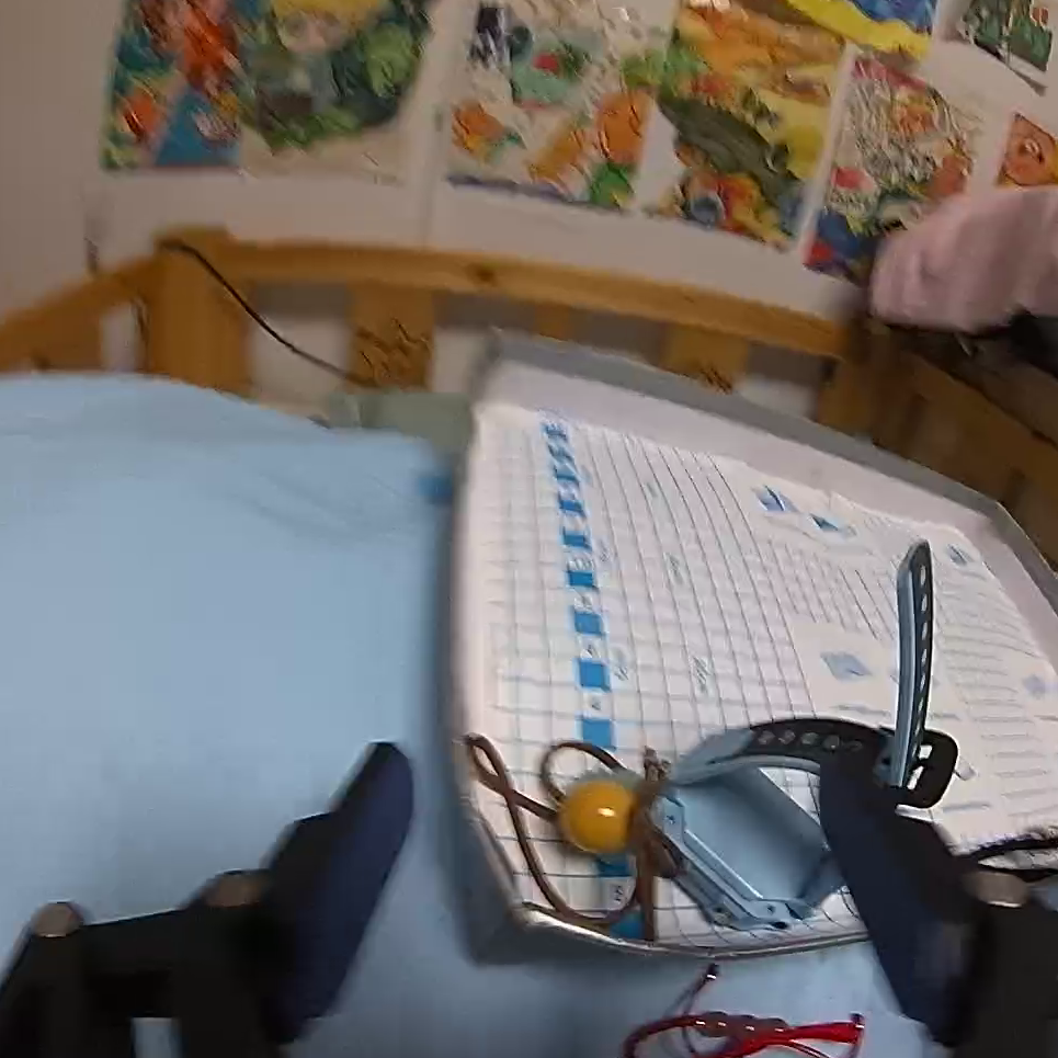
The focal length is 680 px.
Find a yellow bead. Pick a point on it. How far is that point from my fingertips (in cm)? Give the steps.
Where the fingertips would meet: pixel (614, 756), depth ≈ 13.1 cm
Yellow bead: pixel (600, 808), depth ≈ 15.2 cm
Ahead = object depth - fingertip depth = 15.2 - 13.1 = 2.1 cm
Right of the fingertips ≈ -0.3 cm
Down from the fingertips ≈ 1.9 cm
Total distance = √(ahead² + right² + down²) = √(2.1² + (-0.3)² + 1.9²) = 2.8 cm
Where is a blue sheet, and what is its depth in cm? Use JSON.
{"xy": [69, 639], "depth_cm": 12.4}
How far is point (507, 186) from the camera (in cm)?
80.3
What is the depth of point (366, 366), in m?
0.88
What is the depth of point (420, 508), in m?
0.23
